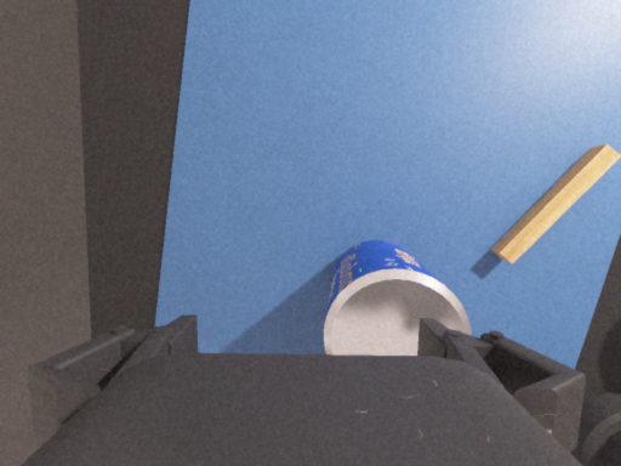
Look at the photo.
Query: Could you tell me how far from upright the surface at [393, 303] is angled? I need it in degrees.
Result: 90
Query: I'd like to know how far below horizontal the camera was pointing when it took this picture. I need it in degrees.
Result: 80
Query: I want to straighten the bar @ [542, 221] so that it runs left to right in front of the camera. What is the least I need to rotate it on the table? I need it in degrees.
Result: 51
